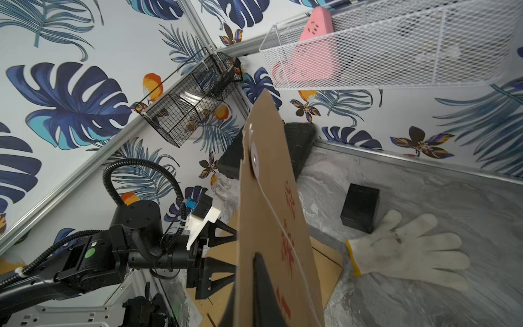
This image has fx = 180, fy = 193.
Physically, the small black box at [360, 205] is about 10.7 centimetres in length.
The camera depth at the small black box at [360, 205] is 46.9 centimetres.
